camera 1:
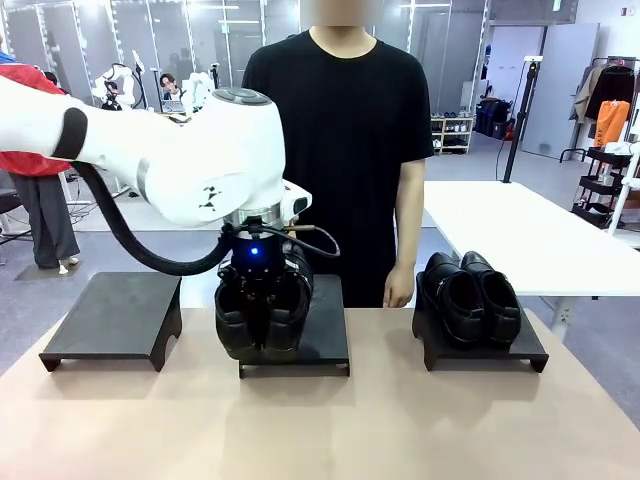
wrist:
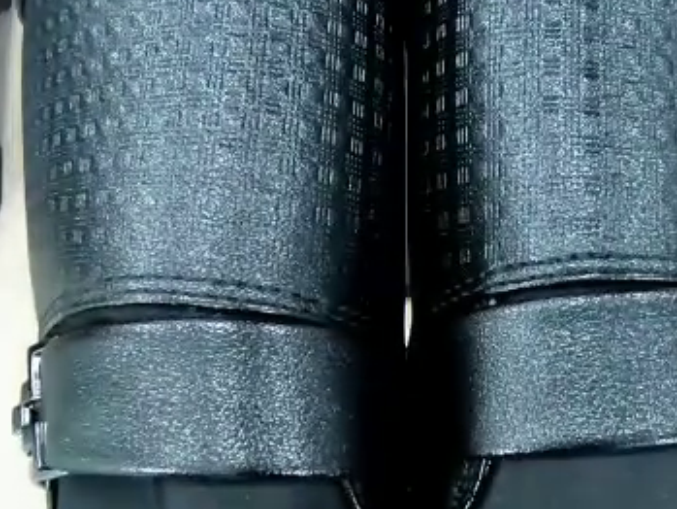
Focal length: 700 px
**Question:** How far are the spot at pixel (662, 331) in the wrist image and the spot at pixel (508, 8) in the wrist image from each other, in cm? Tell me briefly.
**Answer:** Around 5.0 centimetres.

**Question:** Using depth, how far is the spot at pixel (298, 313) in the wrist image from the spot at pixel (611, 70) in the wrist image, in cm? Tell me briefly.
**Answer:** Around 5.5 centimetres, point to point.

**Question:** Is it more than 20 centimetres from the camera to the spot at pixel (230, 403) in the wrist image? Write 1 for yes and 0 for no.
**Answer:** 0

